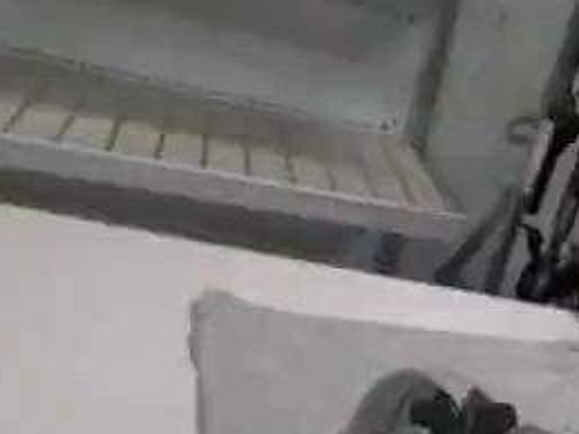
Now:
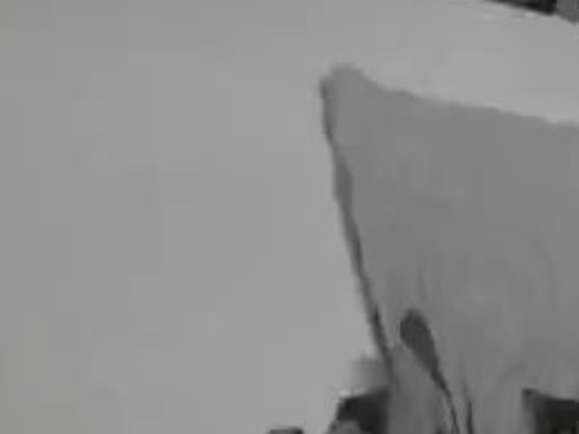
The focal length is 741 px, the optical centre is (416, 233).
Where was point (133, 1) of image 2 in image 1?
[45, 345]
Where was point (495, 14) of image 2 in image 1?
[455, 305]
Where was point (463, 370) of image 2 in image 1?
out of view
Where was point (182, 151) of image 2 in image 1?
out of view
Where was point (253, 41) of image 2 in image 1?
[188, 388]
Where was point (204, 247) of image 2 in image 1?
out of view
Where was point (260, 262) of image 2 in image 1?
out of view
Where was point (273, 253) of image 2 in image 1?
out of view
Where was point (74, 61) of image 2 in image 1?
out of view
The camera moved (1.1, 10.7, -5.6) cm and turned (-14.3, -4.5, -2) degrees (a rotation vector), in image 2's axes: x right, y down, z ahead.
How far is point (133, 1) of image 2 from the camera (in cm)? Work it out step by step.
Match in image 1: (45, 345)
Lens distortion: small
Without the rotation = (45, 345) rotated by (14.3, 4.5, 2) degrees = (116, 147)
Parallax in y = 147 - 1 = 146 px
Pixels from centre = 147 - 233 = -86 px
Depth = (focal length × move down - pixels from centre × move ahead) / parallax = (741 × 10.7 - (-86) × (-5.6)) / 146 = (7928.7 - 481.6) / 146 = 7447.1 / 146 = 51.0 cm
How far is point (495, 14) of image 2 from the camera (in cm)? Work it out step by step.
Match in image 1: (455, 305)
Lens distortion: small
Without the rotation = (455, 305) rotated by (14.3, 4.5, 2) degrees = (515, 121)
Parallax in y = 121 - 14 = 107 px
Pixels from centre = 121 - 233 = -112 px
Depth = (focal length × move down - pixels from centre × move ahead) / parallax = (741 × 10.7 - (-112) × (-5.6)) / 107 = (7928.7 - 627.2) / 107 = 7301.5 / 107 = 68.2 cm
